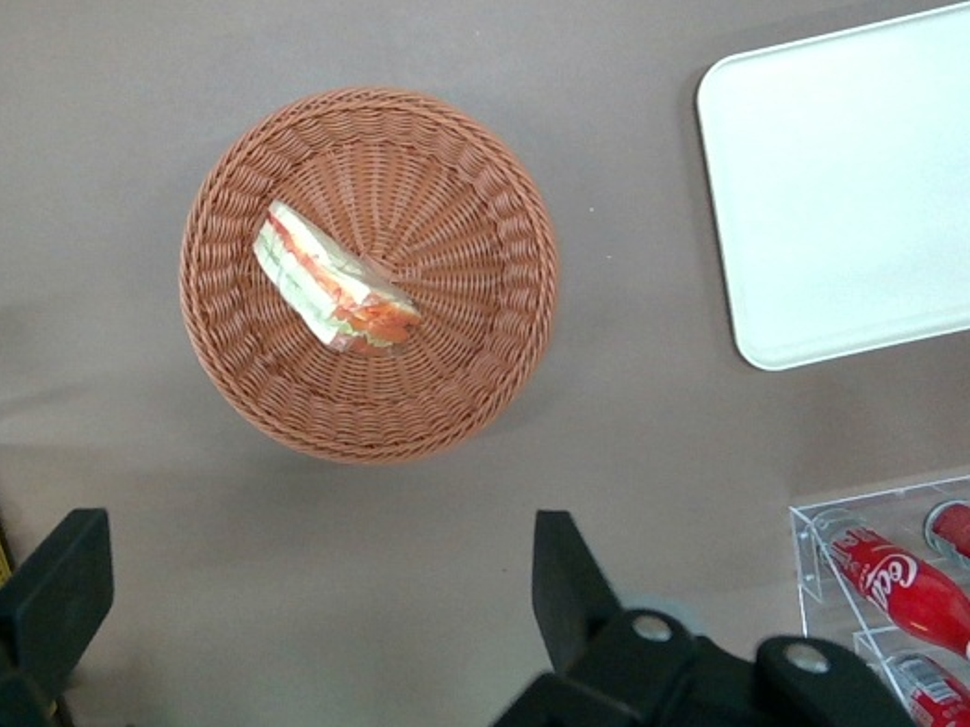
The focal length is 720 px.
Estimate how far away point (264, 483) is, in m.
0.636
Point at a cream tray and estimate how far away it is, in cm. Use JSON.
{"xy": [850, 190], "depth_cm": 59.2}
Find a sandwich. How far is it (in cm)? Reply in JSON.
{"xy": [332, 282], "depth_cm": 49.8}
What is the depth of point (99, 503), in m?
0.641
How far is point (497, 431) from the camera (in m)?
0.627
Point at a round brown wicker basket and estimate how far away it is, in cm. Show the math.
Location: (229, 338)
Endpoints: (180, 276), (557, 276)
Size in pixels = 557 - 180 = 377 px
Real size ≈ 29.0 cm
Depth = focal length · real size / size in pixels = 720 · 29.0 / 377 = 55.4 cm
